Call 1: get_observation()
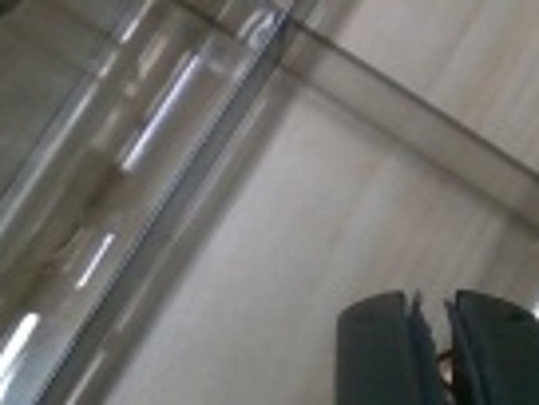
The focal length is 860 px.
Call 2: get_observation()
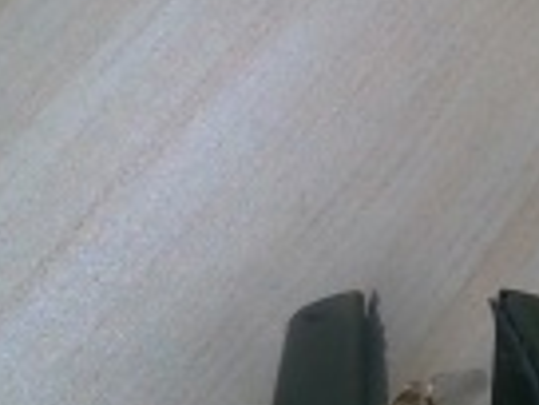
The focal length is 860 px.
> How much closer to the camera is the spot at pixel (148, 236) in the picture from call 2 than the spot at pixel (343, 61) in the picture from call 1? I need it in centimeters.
2.0
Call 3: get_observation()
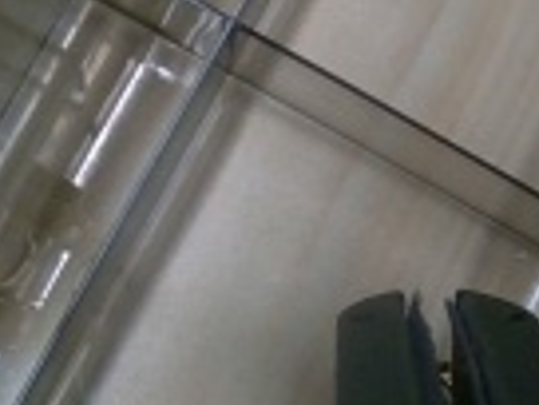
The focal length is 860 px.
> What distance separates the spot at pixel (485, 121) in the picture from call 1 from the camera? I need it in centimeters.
14.2
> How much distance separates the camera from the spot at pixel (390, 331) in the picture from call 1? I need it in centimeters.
9.5
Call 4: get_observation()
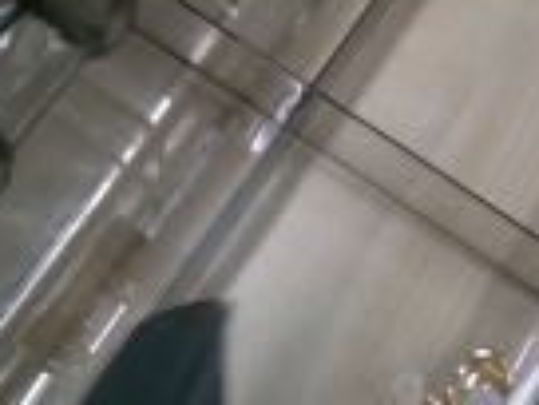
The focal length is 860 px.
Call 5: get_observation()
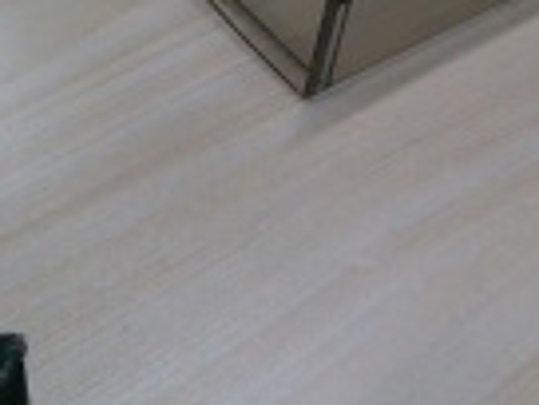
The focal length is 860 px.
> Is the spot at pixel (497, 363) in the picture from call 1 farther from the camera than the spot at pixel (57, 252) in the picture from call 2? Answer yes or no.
no
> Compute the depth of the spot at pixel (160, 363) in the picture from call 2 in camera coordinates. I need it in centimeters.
11.8
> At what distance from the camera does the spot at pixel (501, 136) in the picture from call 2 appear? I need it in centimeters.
13.1
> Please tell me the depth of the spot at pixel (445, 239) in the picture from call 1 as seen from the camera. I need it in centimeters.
13.7
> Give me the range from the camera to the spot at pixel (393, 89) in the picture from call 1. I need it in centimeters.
14.2
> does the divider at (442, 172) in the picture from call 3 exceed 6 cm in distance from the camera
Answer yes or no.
yes
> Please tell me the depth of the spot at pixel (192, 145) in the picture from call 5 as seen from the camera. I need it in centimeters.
19.8
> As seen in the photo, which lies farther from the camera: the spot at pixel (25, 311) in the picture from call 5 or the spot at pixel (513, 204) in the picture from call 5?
spot at pixel (513, 204) in the picture from call 5
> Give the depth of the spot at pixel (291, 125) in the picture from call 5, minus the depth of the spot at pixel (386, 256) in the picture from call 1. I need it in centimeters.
7.1
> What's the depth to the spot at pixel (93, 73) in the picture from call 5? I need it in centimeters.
20.9
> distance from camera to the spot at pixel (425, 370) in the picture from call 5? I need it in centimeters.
16.7
